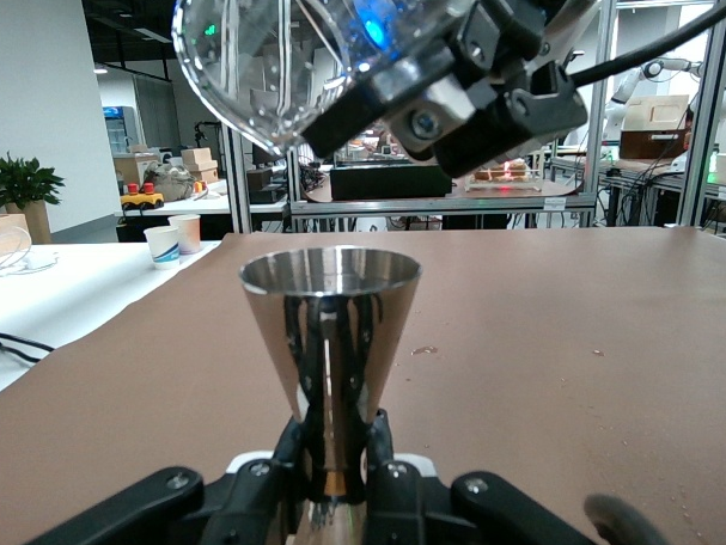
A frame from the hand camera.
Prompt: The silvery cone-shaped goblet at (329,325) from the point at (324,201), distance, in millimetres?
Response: That's roughly 1721 mm.

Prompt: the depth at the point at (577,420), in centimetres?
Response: Depth: 41.9 cm.

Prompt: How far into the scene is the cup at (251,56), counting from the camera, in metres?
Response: Looks like 0.202 m.

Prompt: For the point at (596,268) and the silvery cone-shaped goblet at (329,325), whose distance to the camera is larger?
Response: The point at (596,268) is deeper.

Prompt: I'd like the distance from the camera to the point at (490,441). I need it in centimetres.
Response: Looks like 39.6 cm.

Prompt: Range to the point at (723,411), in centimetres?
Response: The depth is 42.1 cm.

